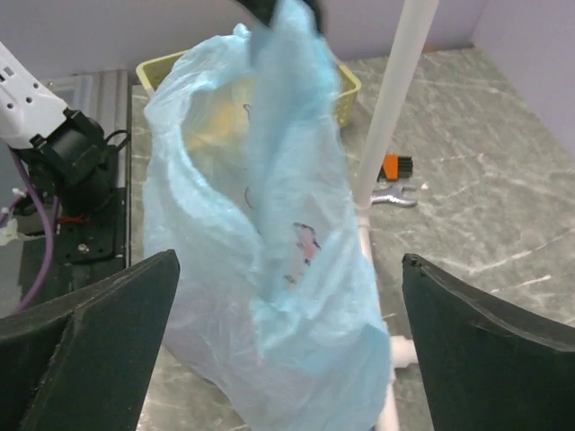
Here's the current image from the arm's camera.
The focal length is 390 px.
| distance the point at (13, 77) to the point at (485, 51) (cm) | 81.7 |
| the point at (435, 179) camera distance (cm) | 59.9 |
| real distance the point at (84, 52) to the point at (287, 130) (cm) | 71.1 |
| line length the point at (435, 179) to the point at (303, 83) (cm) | 53.4 |
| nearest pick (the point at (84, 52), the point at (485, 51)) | point at (84, 52) |
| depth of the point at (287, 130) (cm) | 12.4 |
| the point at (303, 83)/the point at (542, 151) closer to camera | point at (303, 83) |
